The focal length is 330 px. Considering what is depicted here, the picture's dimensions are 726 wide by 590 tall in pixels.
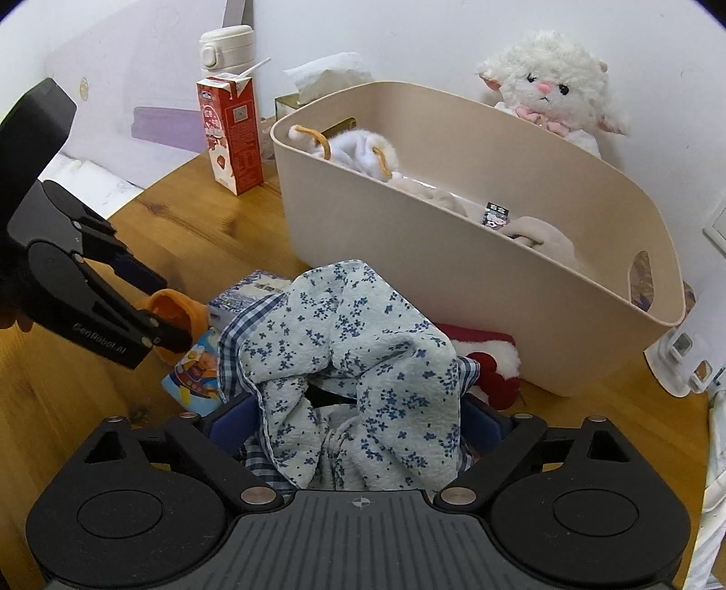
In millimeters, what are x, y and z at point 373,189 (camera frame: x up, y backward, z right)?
(65, -161, 5)

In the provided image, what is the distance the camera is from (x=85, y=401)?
193mm

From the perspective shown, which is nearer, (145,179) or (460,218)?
(460,218)

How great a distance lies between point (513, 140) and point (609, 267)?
0.151 m

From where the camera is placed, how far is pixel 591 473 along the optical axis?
0.057 m

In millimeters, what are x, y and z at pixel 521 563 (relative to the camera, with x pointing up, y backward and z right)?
(-37, -39, 24)

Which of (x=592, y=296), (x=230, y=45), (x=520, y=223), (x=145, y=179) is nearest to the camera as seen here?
(x=592, y=296)

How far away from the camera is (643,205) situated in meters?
0.214

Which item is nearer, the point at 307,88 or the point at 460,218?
the point at 460,218

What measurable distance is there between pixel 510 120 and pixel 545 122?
3.8 centimetres

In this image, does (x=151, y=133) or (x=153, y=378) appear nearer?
(x=153, y=378)

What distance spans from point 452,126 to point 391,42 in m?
0.208

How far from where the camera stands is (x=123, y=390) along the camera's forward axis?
20.3 cm

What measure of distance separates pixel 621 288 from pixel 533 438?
0.797 ft

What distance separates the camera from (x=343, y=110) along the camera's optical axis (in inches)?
10.31

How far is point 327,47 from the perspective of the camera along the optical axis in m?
0.399

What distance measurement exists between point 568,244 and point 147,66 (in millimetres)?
832

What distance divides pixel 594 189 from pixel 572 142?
0.048m

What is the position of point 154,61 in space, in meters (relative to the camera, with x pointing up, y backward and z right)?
(0.542, -0.458, -0.438)

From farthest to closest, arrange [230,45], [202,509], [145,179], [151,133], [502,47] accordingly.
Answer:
[145,179], [151,133], [502,47], [230,45], [202,509]

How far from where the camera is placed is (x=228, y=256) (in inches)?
11.24

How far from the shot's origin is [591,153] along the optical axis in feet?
0.761

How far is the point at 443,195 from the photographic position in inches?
9.23
